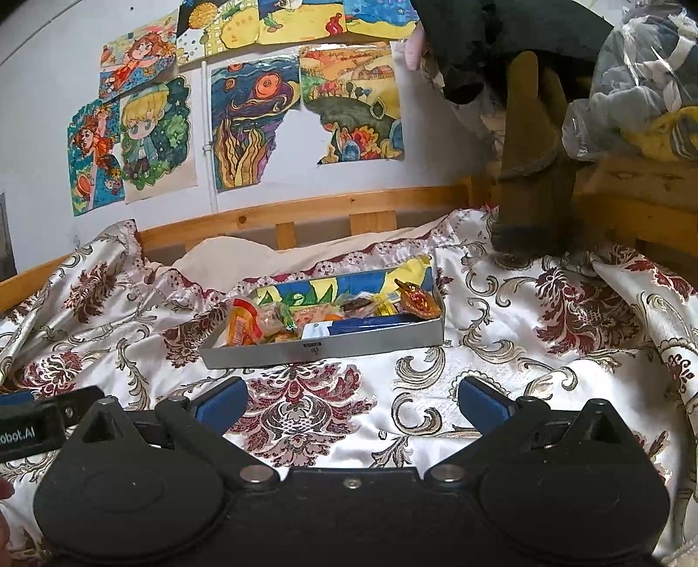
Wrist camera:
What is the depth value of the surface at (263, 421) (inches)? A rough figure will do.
Its depth is about 12 in.
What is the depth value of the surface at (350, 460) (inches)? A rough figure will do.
Its depth is about 10 in.
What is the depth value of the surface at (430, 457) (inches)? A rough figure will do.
Its depth is about 9 in.
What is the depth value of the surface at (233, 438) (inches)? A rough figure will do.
Its depth is about 11 in.
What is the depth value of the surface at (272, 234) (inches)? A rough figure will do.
Its depth is about 30 in.
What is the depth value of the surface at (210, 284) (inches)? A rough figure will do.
Its depth is about 27 in.
